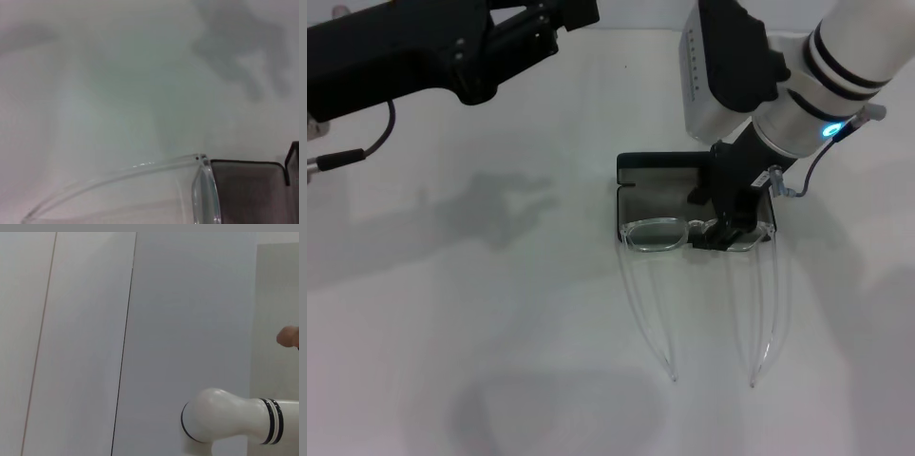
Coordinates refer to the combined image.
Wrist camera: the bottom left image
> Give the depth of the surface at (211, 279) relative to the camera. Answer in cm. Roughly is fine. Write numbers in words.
ninety-four centimetres
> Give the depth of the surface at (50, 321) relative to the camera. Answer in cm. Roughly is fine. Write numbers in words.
sixty centimetres
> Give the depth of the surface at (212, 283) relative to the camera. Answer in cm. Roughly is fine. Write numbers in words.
ninety-three centimetres
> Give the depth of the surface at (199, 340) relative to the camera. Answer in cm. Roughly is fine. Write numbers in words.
ninety-one centimetres
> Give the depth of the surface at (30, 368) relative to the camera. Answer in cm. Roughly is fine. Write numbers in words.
fifty-six centimetres
